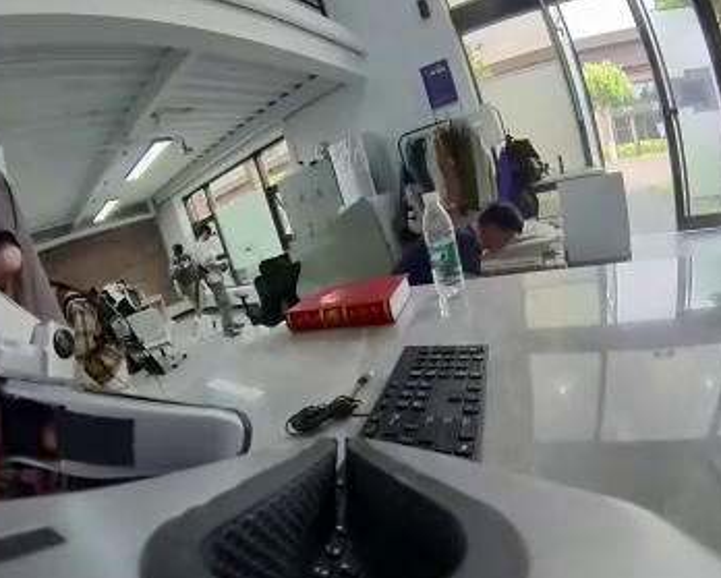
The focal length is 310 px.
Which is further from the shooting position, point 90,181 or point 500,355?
point 90,181

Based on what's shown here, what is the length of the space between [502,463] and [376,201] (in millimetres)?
3039

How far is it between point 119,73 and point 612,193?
14.284ft

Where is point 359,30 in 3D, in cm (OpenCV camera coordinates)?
(3.7, -300.1, 303.5)

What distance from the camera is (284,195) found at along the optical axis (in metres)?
3.89

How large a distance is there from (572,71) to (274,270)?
3662 mm

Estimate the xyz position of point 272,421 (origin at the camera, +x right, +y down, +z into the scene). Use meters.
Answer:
(-0.125, 0.193, 0.422)

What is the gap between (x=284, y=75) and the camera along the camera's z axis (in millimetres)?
3216

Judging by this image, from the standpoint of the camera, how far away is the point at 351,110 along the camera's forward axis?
3465 mm

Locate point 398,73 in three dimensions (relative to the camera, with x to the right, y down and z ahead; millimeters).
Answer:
(451, -2356, 3047)

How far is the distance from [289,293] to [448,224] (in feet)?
8.98

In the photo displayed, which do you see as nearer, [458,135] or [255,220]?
[458,135]

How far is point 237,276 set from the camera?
5544 mm

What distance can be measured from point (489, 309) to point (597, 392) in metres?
0.29

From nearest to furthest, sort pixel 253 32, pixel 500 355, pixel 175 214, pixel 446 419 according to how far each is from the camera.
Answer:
pixel 446 419 → pixel 500 355 → pixel 253 32 → pixel 175 214

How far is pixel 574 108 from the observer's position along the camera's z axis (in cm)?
263.1

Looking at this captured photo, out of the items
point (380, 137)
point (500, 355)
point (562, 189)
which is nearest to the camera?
point (500, 355)

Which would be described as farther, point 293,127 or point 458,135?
point 293,127

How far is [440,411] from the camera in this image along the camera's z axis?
33.1 cm

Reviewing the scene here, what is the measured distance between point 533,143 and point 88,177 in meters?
5.78

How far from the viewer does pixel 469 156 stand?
271.2cm

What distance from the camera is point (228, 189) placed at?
525.3cm

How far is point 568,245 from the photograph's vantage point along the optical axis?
2664 millimetres
